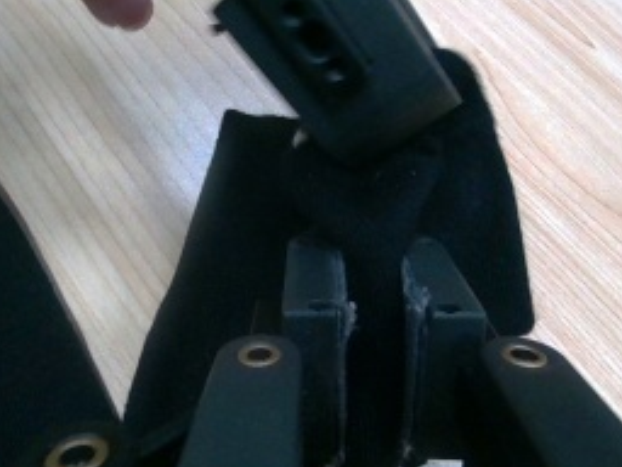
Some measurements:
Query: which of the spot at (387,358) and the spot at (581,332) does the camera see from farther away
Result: spot at (581,332)
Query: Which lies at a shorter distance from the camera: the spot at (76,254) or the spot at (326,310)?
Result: spot at (326,310)
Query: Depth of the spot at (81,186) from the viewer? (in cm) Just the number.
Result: 16.4
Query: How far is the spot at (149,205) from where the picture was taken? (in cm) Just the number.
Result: 16.5
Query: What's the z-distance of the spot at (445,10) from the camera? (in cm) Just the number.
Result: 23.9
